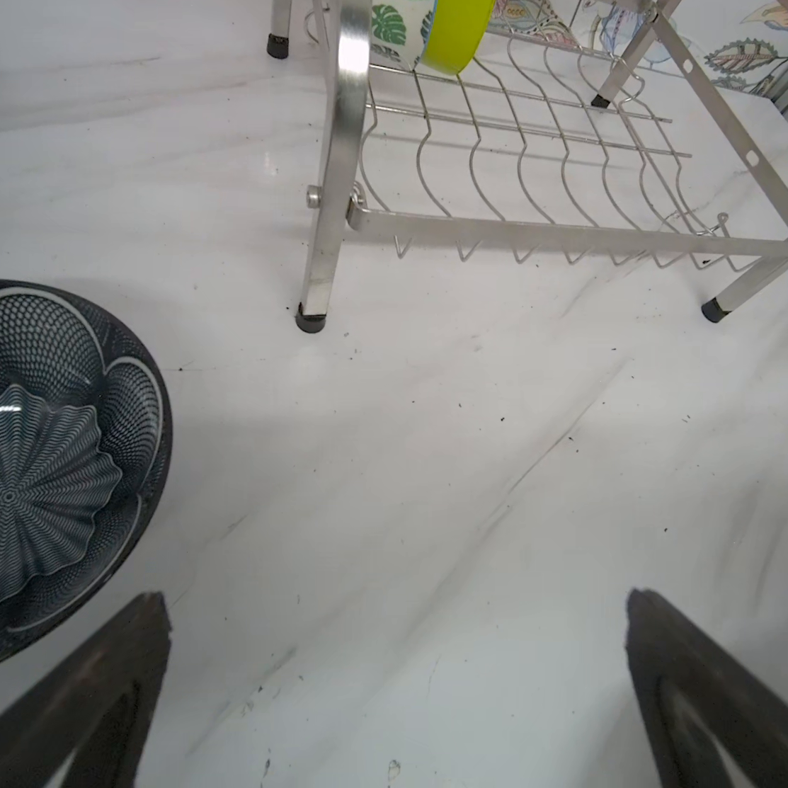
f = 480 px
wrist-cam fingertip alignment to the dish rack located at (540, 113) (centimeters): right by 13, up by 7
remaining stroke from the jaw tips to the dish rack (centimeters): 42
